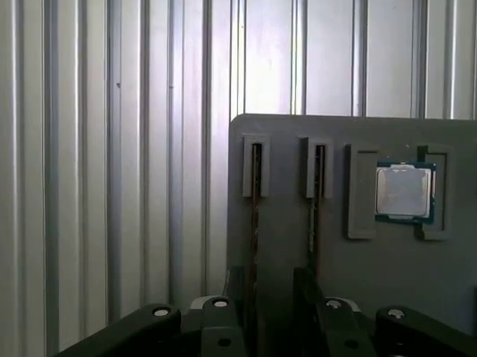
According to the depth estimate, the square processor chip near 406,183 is 21 cm from the camera.
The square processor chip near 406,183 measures 3 cm across.
